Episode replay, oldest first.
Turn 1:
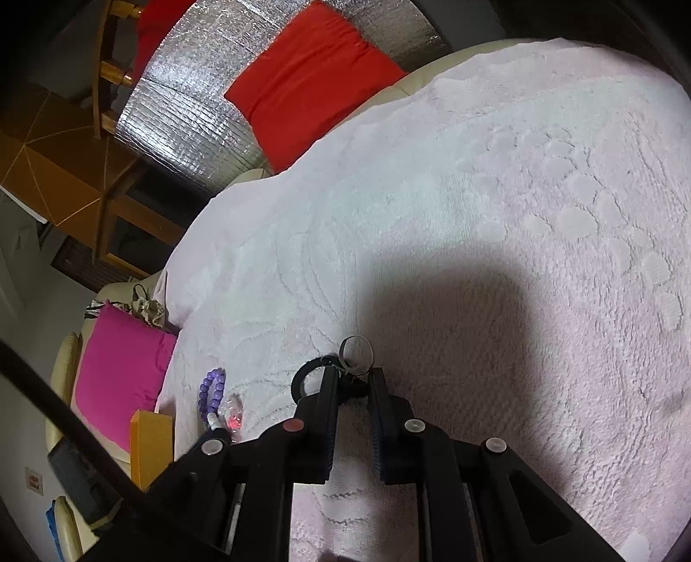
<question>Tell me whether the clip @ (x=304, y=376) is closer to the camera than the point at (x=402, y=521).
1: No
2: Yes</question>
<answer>1</answer>
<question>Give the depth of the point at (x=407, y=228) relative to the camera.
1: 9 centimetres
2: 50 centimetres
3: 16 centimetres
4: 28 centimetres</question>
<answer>3</answer>
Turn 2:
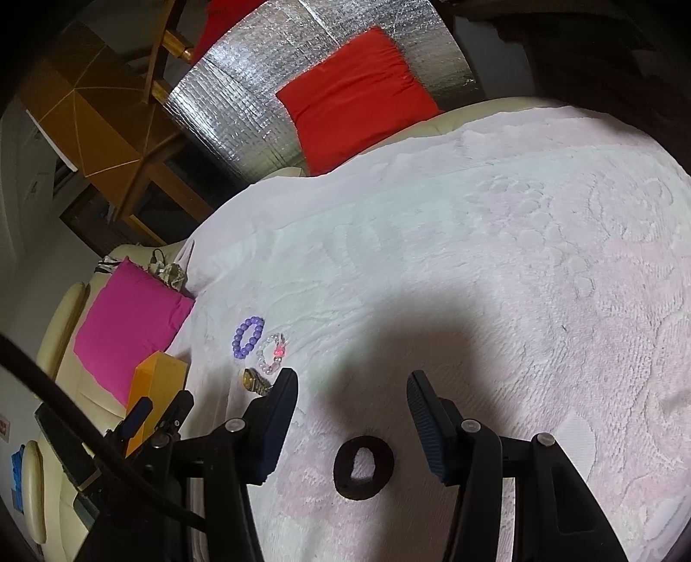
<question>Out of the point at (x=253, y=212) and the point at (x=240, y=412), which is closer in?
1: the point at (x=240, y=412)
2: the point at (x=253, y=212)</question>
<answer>1</answer>
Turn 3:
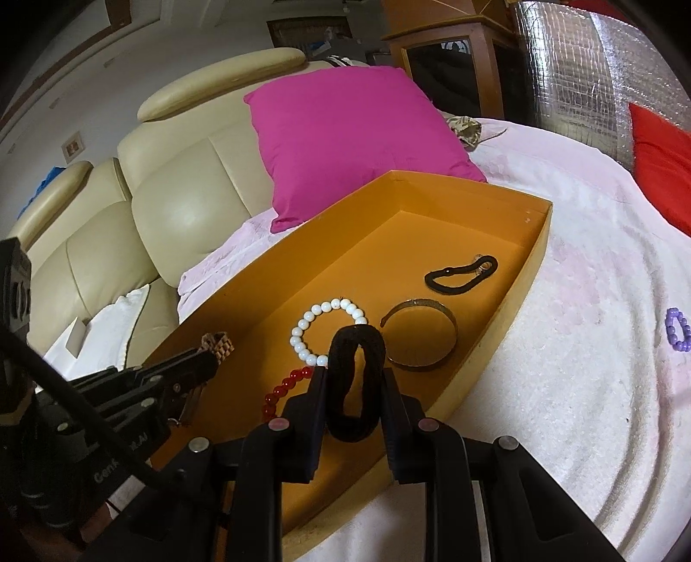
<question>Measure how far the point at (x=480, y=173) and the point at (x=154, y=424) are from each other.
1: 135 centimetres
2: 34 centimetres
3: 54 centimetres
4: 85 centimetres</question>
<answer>3</answer>
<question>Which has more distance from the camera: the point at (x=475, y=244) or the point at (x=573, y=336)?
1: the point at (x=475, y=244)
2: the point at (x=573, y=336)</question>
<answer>1</answer>
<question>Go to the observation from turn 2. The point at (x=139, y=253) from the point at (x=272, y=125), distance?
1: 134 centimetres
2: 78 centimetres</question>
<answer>2</answer>
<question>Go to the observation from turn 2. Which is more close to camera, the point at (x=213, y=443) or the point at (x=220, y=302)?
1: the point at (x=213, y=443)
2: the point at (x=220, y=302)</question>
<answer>1</answer>
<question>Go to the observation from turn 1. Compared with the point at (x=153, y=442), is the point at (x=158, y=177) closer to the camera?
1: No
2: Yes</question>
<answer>1</answer>
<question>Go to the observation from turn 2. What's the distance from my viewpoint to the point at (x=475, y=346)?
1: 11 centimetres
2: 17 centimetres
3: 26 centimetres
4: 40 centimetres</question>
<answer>2</answer>
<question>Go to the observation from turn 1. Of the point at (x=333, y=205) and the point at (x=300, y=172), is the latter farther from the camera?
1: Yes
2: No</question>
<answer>1</answer>
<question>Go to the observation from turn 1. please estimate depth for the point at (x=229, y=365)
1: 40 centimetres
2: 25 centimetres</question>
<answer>2</answer>
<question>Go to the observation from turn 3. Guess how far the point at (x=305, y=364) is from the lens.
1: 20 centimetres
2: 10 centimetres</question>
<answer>1</answer>
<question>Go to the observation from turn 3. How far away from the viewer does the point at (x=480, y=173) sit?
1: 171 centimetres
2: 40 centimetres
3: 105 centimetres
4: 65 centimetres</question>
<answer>2</answer>
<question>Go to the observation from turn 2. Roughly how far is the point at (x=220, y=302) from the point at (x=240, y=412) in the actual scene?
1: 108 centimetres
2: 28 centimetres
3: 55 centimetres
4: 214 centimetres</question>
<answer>2</answer>
